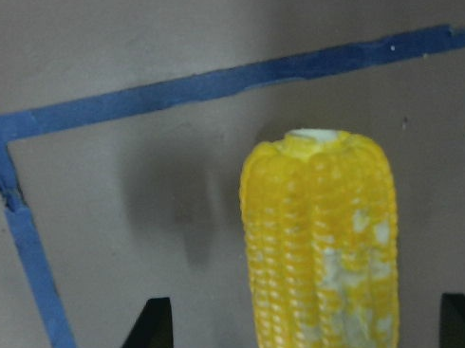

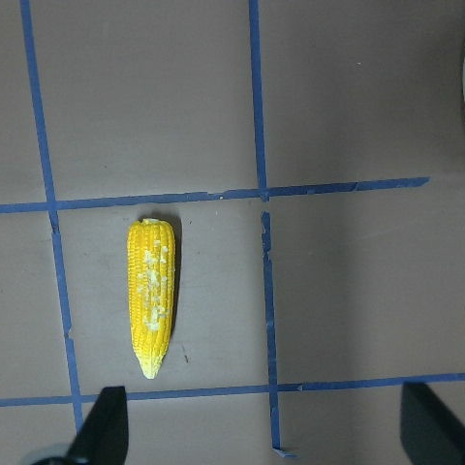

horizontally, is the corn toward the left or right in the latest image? left
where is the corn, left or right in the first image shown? right
